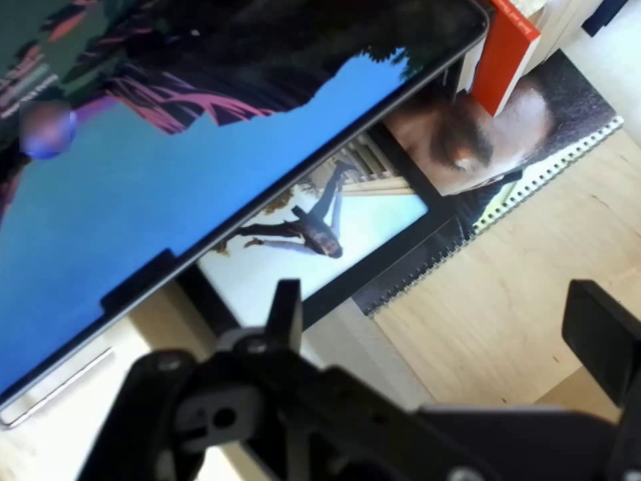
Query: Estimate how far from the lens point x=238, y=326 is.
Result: 30.1 cm
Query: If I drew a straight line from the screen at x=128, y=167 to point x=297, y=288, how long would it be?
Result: 10.2 cm
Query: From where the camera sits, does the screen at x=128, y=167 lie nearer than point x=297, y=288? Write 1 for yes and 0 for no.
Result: 0
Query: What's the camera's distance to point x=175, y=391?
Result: 9.9 cm
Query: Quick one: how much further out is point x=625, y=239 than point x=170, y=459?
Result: 34.4 cm
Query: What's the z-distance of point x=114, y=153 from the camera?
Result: 20.7 cm
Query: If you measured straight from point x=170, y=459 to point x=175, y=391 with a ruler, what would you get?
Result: 1.6 cm
